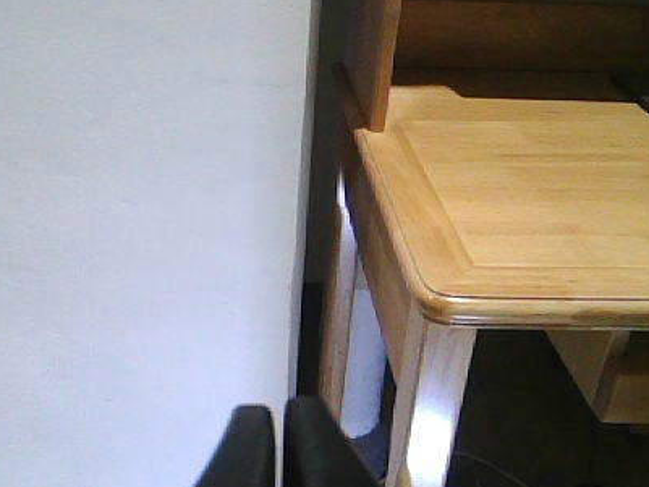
depth at the point at (282,359) = 35.6 inches.
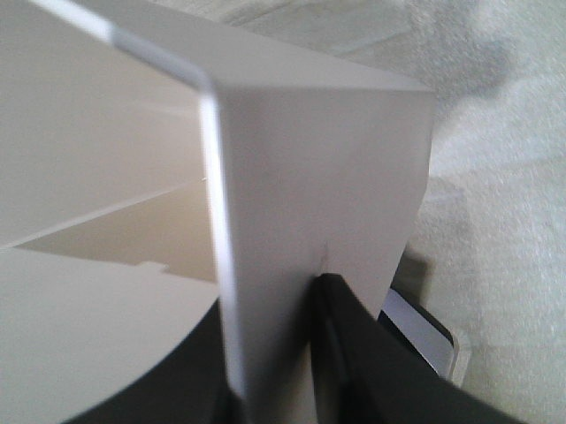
depth at the point at (410,359) = 3.5 inches.
